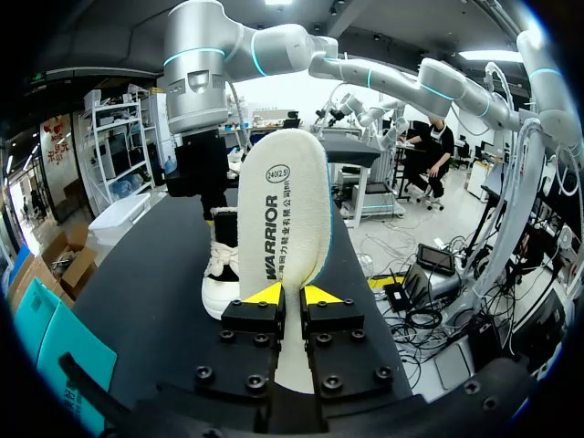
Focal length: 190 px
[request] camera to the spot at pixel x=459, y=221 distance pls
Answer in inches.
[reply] 73.9 in, roughly.
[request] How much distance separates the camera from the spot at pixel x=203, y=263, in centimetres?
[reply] Around 37.4 cm.
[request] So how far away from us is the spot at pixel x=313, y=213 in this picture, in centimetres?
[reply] About 12.5 cm.
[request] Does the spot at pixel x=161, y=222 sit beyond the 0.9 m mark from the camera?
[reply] No.
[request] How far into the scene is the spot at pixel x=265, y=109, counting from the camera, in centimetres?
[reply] Somewhere near 426.0 cm.
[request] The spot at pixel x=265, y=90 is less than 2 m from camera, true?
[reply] No.
